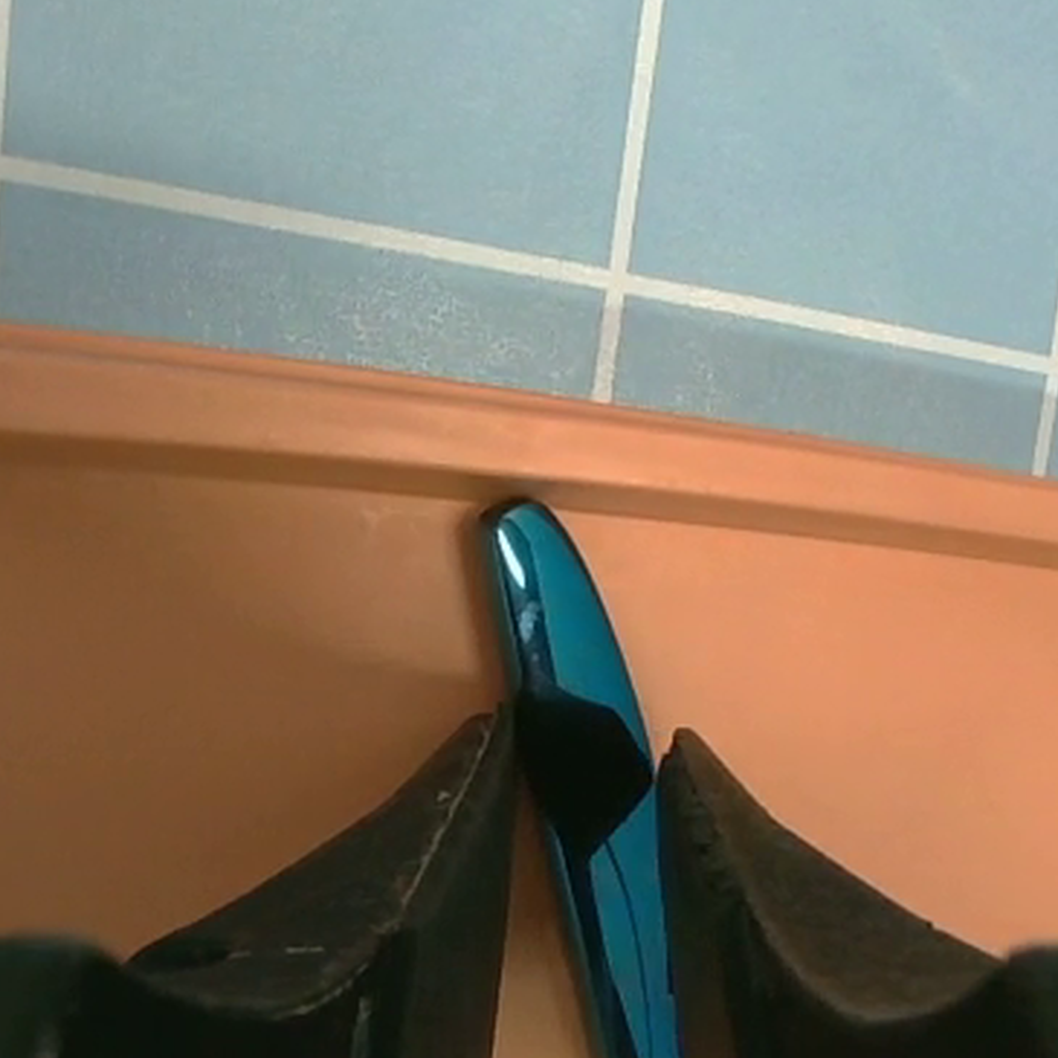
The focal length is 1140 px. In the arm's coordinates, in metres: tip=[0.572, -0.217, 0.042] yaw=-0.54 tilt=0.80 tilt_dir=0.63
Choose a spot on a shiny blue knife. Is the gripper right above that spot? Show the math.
Shiny blue knife: pixel (586, 757)
Going straight down, the gripper lands at: (579, 749)
Offset right in the image ~ 0.001 m
Offset up in the image ~ -0.001 m
Image right, in the arm's axes = (cos(yaw), sin(yaw)) = (cos(-0.54), sin(-0.54)) = (0.858, -0.514)
Image up, in the arm's axes = (-sin(yaw), cos(yaw)) = (0.514, 0.858)
Move = offset right * image right + offset up * image up = 0.001 * (0.858, -0.514) + (-0.001) * (0.514, 0.858) = (0.000, -0.001) m
Target = tip + move = (0.572, -0.217) + (0.000, -0.001) = (0.572, -0.218) m
Distance to move = sqrt(0.000**2 + (-0.001)**2) = 0.001 m
Lined up (within 0.02 m)? 0.001 < 0.02, so yes
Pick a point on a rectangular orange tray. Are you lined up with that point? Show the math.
Rectangular orange tray: pixel (71, 624)
Going straight down, the gripper lands at: (579, 749)
Offset right in the image ~ -0.060 m
Offset up in the image ~ 0.019 m
Image right, in the arm's axes = (cos(yaw), sin(yaw)) = (cos(-0.54), sin(-0.54)) = (0.858, -0.514)
Image up, in the arm's axes = (-sin(yaw), cos(yaw)) = (0.514, 0.858)
Move = offset right * image right + offset up * image up = -0.060 * (0.858, -0.514) + 0.019 * (0.514, 0.858) = (-0.042, 0.047) m
Target = tip + move = (0.572, -0.217) + (-0.042, 0.047) = (0.530, -0.170) m
Distance to move = sqrt((-0.042)**2 + 0.047**2) = 0.063 m
Lined up (within 0.02 m)? 0.063 >= 0.02, so no
